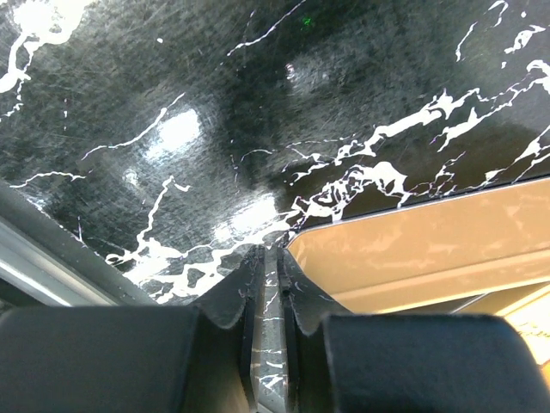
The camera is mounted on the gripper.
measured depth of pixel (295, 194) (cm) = 16
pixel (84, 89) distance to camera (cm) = 13
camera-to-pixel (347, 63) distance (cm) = 13
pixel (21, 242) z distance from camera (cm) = 18
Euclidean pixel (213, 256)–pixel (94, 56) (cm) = 11
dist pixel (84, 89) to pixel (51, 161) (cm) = 4
